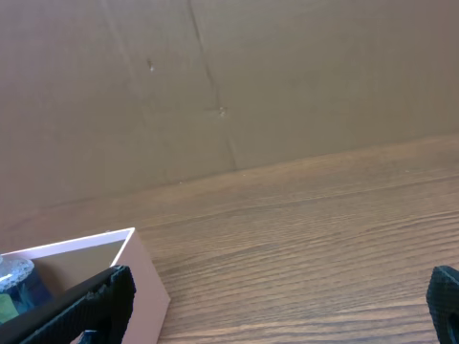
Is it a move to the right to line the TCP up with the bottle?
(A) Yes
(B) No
B
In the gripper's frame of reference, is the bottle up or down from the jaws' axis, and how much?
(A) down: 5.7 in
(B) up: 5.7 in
A
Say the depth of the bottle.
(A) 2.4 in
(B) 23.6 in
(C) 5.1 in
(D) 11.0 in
D
